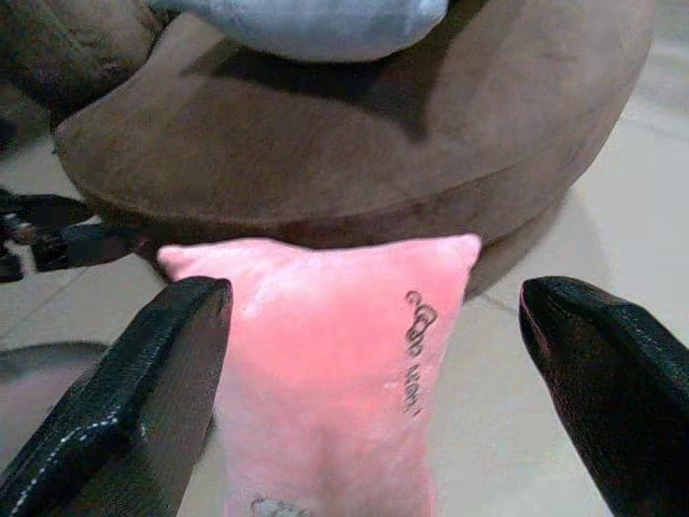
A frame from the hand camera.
For point <360, 52> versus point <490, 458>, the deeper object is point <490, 458>.
The distance from the camera to point <613, 400> is 71 millimetres.
The camera's distance to point <228, 205> is greater than its distance to point <561, 408> by 306 millimetres.
